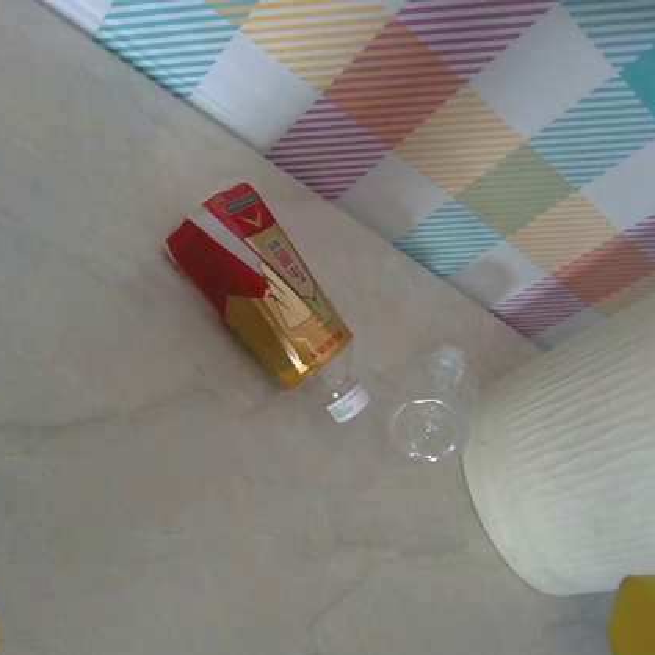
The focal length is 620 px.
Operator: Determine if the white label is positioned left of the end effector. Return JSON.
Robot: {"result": false}
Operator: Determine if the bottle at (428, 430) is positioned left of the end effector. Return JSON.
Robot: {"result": false}
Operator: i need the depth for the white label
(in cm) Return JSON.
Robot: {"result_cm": 44.2}
